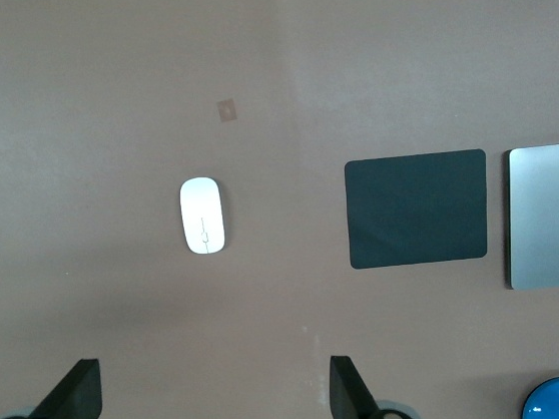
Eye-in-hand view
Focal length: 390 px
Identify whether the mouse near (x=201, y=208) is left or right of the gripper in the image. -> left
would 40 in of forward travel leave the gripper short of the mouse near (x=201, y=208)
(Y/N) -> N
